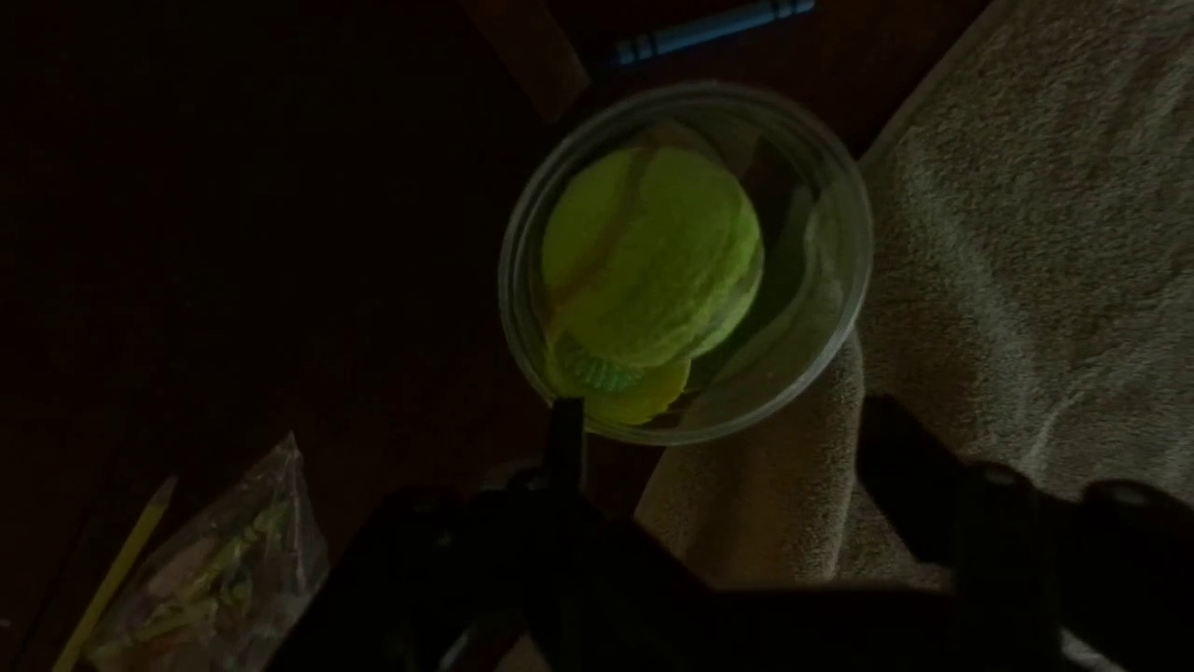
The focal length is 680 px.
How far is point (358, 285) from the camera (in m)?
0.271
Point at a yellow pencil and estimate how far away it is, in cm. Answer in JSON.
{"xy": [116, 574], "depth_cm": 30.9}
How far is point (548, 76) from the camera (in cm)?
23.1
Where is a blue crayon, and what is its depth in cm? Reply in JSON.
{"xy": [714, 34], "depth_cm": 24.6}
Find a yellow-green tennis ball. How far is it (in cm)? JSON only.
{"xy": [652, 251], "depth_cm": 16.9}
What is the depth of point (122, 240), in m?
0.249
